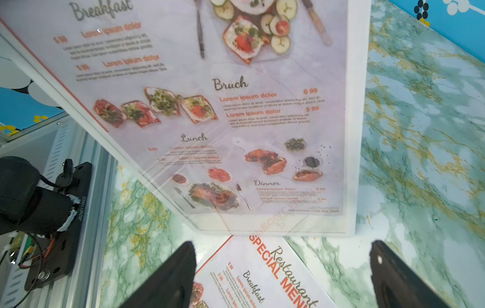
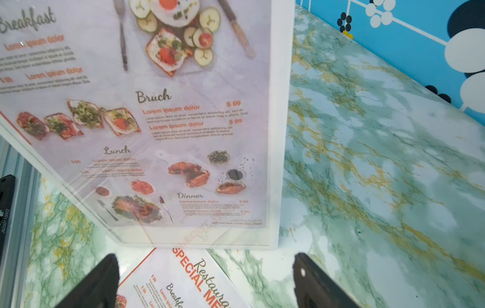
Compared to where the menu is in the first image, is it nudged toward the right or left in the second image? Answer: left
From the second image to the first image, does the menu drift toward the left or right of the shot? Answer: right
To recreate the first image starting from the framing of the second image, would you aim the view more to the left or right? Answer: left
